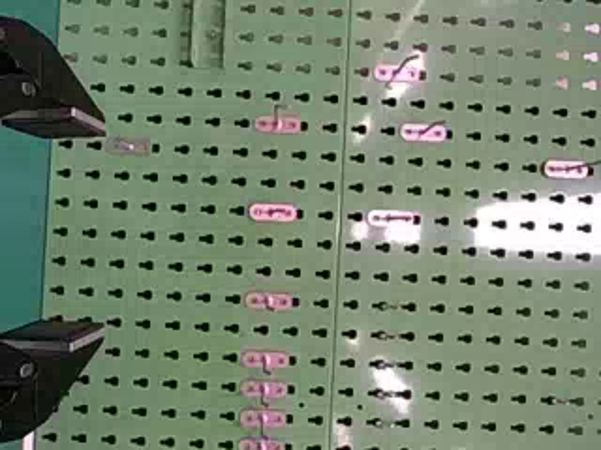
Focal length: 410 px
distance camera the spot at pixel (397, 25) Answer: Approx. 28.8 in.
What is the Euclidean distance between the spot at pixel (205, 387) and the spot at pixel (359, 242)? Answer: Approx. 15.1 in.
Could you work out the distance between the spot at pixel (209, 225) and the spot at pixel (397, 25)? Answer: Approx. 19.3 in.
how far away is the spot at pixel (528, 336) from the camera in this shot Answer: Approx. 29.2 in.
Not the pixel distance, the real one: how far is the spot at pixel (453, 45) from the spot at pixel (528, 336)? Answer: Approx. 21.1 in.
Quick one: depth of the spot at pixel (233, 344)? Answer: Approx. 27.8 in.
